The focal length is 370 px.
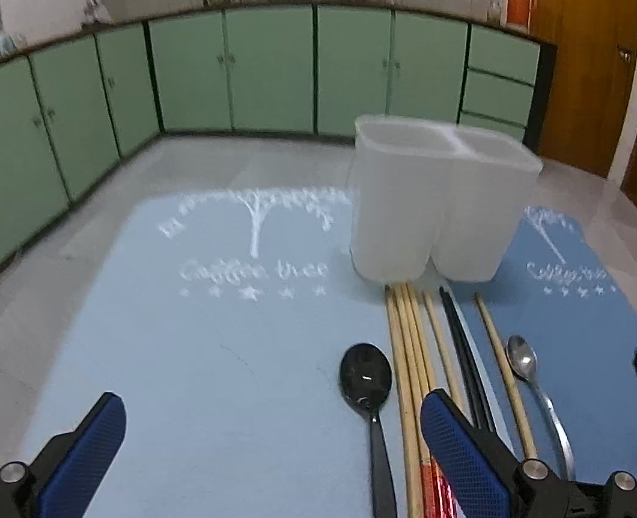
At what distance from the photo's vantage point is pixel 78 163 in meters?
1.324

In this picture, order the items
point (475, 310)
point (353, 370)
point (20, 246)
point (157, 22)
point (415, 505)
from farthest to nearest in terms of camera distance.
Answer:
point (157, 22) → point (20, 246) → point (475, 310) → point (353, 370) → point (415, 505)

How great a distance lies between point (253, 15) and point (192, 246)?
1687 mm

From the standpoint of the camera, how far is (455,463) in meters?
0.085

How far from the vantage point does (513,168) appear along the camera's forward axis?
0.243 m

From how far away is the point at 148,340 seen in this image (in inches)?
9.83

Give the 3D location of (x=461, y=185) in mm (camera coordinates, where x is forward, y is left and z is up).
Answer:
(256, -107, 55)

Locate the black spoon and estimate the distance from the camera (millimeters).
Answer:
(372, 419), 207 millimeters

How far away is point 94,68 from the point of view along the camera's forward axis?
51.00 inches

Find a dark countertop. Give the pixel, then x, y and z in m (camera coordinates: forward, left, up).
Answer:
(176, 14), at (1.534, 0.692, 1.316)

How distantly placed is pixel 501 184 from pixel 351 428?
0.203 meters

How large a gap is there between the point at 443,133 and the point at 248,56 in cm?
172.6

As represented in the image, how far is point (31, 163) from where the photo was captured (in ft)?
3.466

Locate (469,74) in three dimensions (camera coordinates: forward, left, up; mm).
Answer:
(1519, -744, 889)

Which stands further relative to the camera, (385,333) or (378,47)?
(378,47)

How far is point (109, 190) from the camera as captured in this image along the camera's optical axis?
1509 millimetres

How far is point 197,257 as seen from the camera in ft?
1.074

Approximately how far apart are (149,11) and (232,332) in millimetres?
2697

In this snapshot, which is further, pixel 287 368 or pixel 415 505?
pixel 287 368
